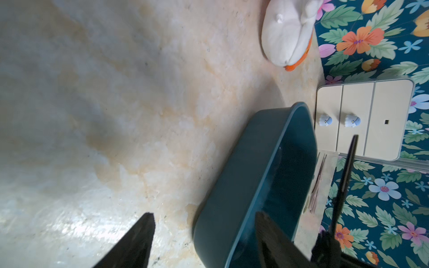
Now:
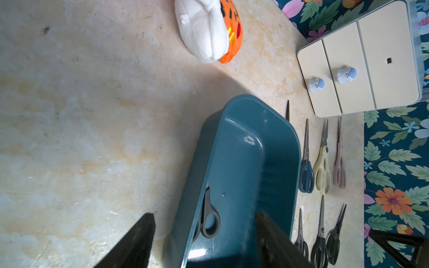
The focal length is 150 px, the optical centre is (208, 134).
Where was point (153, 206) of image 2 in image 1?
[199, 172]
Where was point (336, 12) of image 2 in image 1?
[354, 69]
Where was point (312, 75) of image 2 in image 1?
[323, 111]
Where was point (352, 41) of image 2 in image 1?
[365, 96]
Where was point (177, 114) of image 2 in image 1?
[238, 97]
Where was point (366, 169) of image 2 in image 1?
[326, 205]
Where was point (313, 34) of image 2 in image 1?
[329, 79]
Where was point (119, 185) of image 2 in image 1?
[183, 140]
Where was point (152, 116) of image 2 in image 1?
[222, 90]
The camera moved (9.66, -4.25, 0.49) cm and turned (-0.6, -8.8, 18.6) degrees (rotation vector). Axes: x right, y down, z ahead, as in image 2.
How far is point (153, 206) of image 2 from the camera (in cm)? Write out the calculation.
Same point in image 1: (199, 172)
Lens distortion: small, but non-square pixels can throw off triangulation
Depth ≈ 17.9 cm
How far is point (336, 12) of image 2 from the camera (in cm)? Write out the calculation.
Same point in image 1: (354, 69)
Lens distortion: small, but non-square pixels can throw off triangulation
Depth ≈ 36.5 cm
